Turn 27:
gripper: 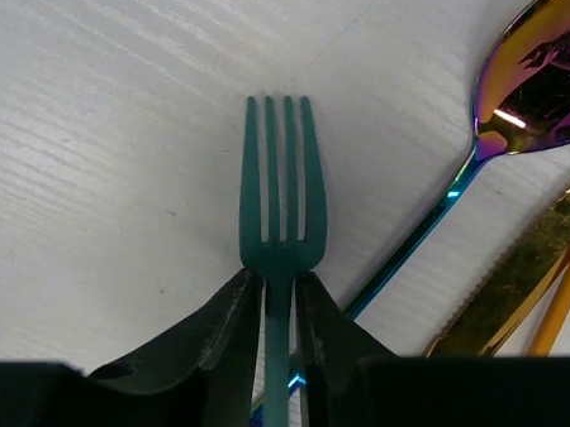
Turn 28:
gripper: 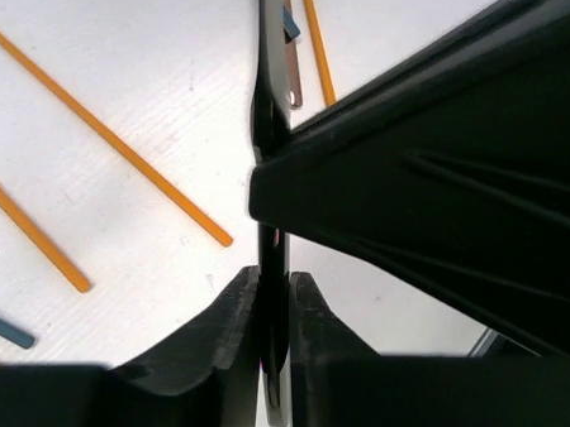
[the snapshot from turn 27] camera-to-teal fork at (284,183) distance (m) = 0.137
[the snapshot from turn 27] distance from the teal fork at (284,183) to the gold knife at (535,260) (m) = 0.077
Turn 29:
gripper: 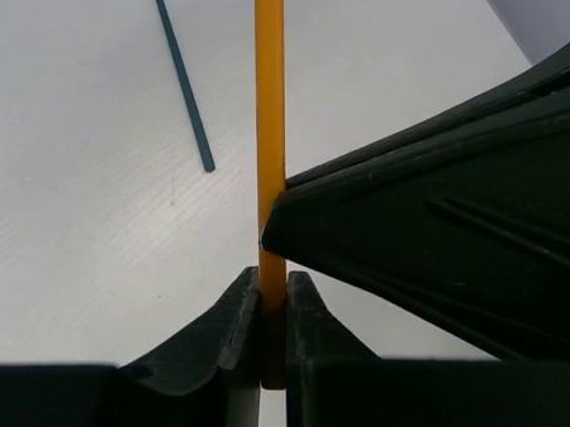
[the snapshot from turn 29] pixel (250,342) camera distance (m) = 0.104
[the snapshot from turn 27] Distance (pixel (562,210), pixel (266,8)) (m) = 0.098
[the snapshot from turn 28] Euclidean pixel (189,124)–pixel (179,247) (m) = 0.078
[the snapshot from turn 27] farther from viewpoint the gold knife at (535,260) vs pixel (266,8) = gold knife at (535,260)
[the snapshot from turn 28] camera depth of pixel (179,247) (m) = 0.300
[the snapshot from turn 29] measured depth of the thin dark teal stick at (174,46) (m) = 0.355
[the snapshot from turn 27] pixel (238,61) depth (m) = 0.126
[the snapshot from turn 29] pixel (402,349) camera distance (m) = 0.386
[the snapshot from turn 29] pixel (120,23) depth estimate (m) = 0.344
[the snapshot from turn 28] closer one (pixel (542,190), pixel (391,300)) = pixel (542,190)
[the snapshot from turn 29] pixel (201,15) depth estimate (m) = 0.369
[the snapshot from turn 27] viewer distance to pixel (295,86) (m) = 0.129
